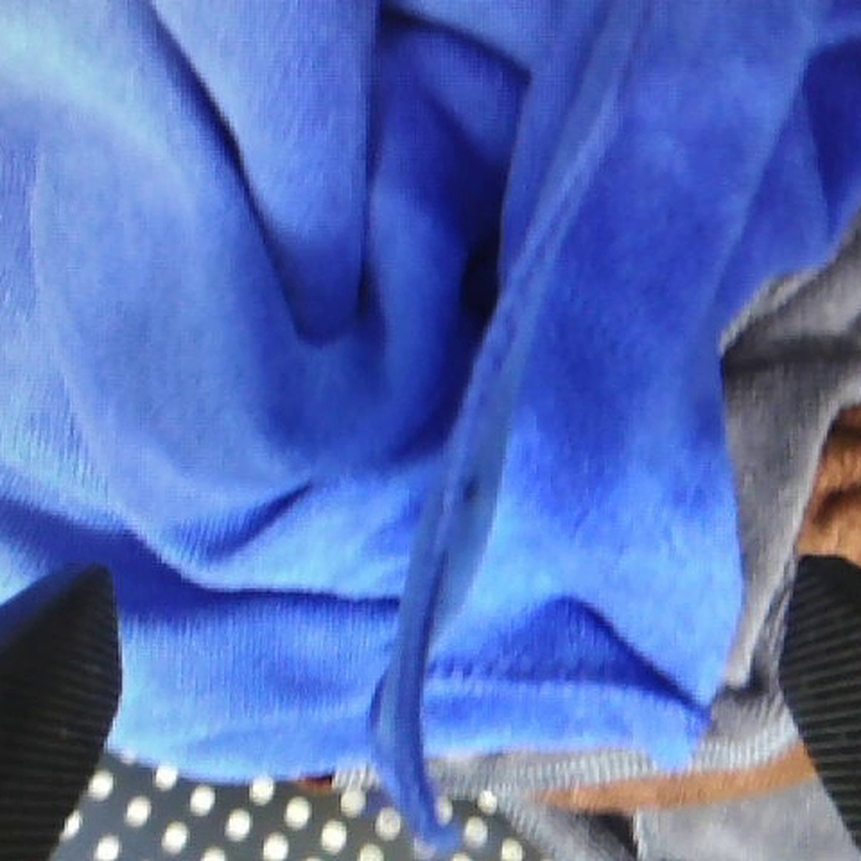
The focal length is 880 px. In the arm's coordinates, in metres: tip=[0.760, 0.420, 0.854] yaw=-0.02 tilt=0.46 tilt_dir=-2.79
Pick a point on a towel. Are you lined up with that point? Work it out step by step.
Towel: pixel (304, 314)
Where the gripper would land: (463, 602)
Offset right in the image ≈ -0.037 m
Offset up in the image ≈ 0.028 m
Image right, in the arm's axes = (cos(yaw), sin(yaw)) = (cos(-0.02), sin(-0.02)) = (1.000, -0.020)
Image up, in the arm's axes = (-sin(yaw), cos(yaw)) = (0.020, 1.000)
Move = offset right * image right + offset up * image up = -0.037 * (1.000, -0.020) + 0.028 * (0.020, 1.000) = (-0.036, 0.029) m
Goal = tip + move = (0.760, 0.420) + (-0.036, 0.029) = (0.724, 0.449) m
Distance to move = sqrt((-0.036)^2 + 0.029^2) = 0.046 m
Lined up (within 0.02 m)? 0.046 >= 0.02, so no
